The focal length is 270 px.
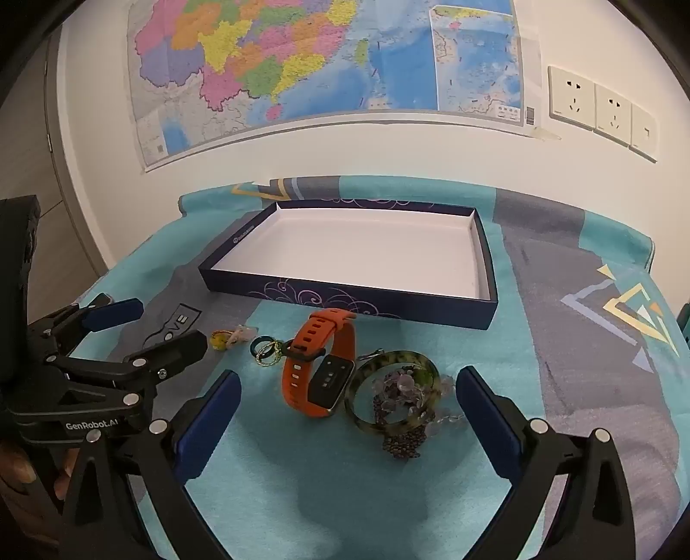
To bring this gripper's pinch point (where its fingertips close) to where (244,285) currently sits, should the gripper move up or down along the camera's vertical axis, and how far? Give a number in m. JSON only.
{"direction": "up", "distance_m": 0.049}

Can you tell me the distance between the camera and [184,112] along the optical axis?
402mm

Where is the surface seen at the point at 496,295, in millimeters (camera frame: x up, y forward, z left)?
(2, 182, -115)

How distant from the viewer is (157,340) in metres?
0.223

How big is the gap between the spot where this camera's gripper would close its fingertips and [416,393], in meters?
0.047

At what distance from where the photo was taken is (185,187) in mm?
546

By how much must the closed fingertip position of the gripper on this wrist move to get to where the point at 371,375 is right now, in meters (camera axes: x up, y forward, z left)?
(-0.018, 0.050, -0.016)

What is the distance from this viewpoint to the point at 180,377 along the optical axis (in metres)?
0.189

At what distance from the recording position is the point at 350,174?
41.5 centimetres

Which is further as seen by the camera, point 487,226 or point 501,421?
point 487,226

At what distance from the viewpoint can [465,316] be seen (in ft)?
0.634

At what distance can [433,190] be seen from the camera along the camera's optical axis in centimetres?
36.9

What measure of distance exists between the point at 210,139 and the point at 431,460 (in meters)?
0.636

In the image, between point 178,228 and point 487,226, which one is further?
point 178,228

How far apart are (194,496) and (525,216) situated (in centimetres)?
50.5

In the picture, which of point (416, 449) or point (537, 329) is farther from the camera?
point (537, 329)

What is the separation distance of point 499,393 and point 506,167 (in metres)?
0.343

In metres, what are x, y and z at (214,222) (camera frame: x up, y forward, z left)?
(0.148, 0.454, 0.259)

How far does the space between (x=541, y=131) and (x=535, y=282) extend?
0.824ft

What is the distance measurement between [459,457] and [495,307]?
0.368 ft

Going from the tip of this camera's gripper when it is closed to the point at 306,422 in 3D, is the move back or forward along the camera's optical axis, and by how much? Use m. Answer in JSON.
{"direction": "forward", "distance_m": 0.028}

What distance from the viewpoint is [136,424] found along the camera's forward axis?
6.7 centimetres

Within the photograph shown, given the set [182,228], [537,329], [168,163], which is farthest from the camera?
[168,163]

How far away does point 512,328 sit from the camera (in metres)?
0.193

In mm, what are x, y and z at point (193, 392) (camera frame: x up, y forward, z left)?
(-76, 178, 124)

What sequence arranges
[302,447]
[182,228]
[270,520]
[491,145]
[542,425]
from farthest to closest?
[182,228]
[491,145]
[302,447]
[270,520]
[542,425]

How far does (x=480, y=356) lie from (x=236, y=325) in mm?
213
